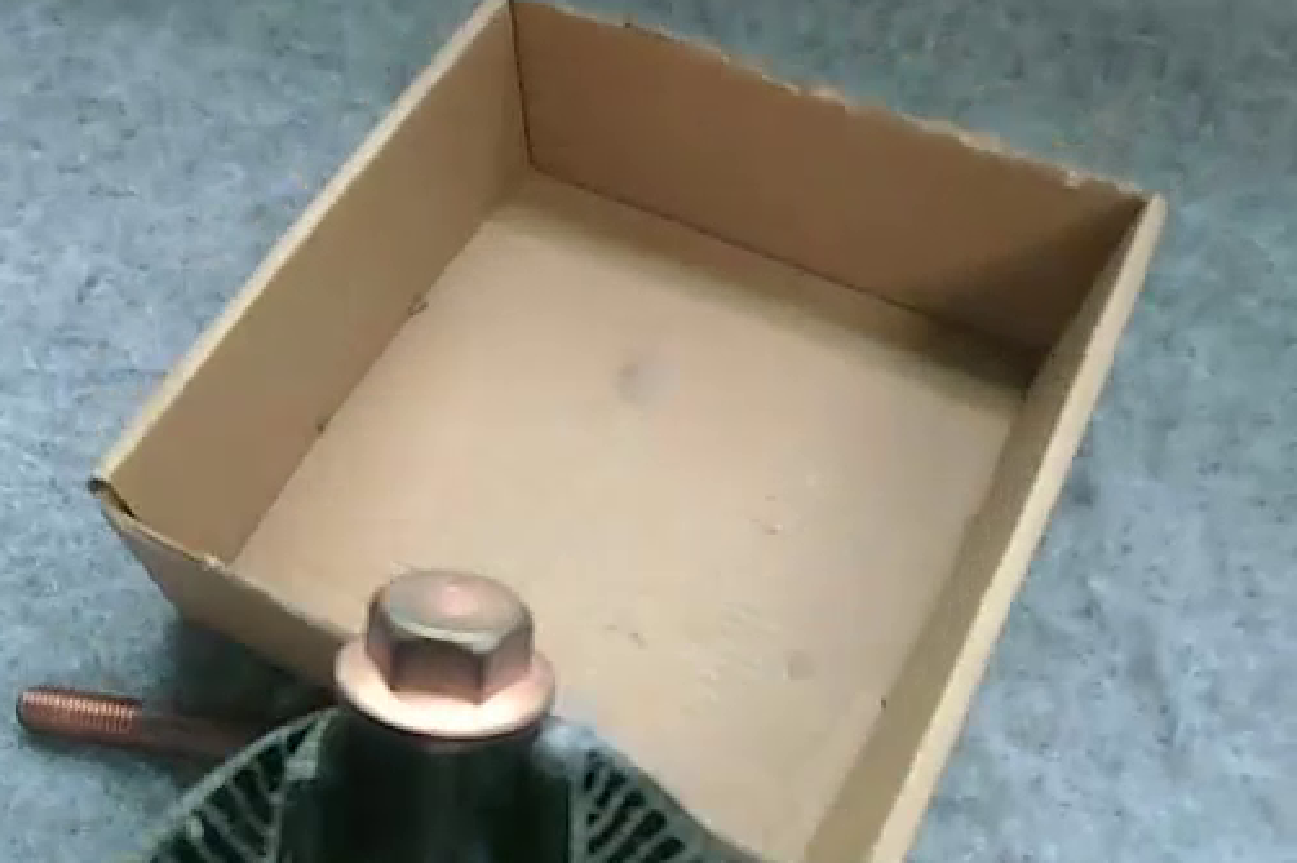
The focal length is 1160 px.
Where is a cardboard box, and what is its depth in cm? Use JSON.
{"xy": [688, 344], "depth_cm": 28.4}
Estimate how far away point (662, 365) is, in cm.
28.2
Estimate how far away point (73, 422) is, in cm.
28.6
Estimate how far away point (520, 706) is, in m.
0.110
